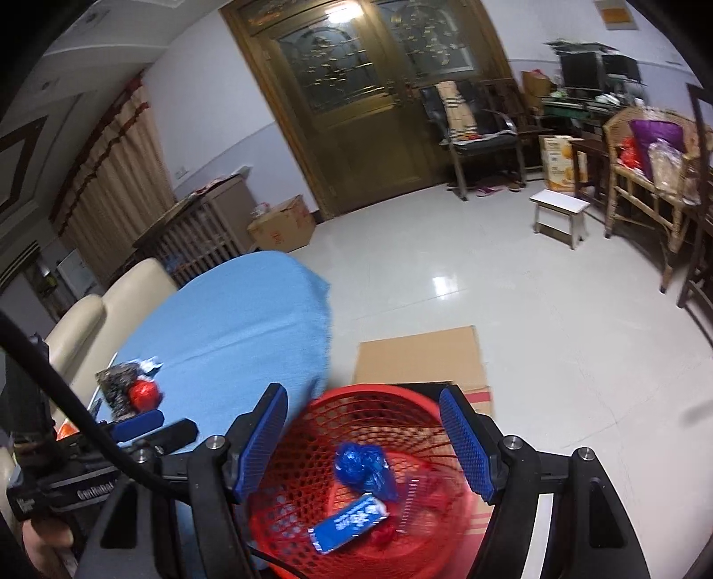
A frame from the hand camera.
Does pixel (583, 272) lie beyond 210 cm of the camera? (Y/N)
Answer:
N
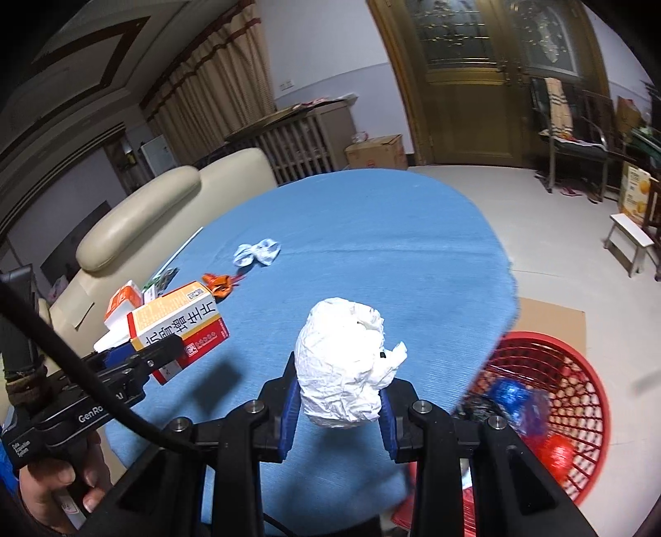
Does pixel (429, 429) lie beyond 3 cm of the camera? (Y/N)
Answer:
Y
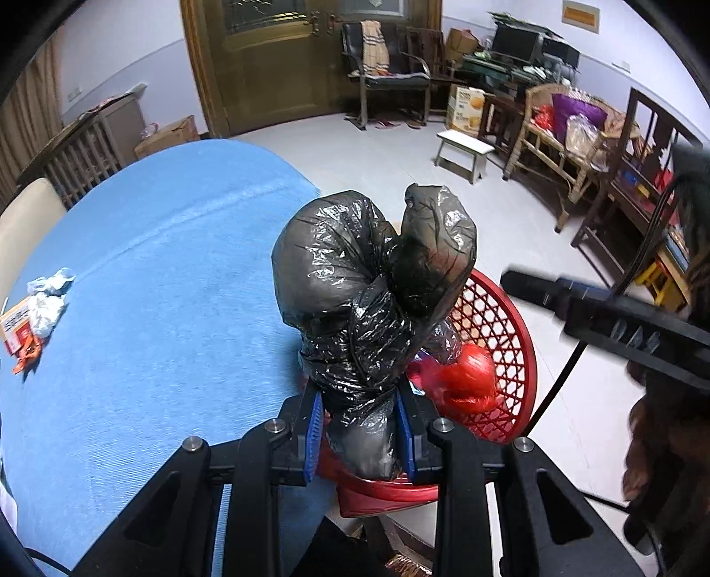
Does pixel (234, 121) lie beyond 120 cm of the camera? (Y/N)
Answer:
Y
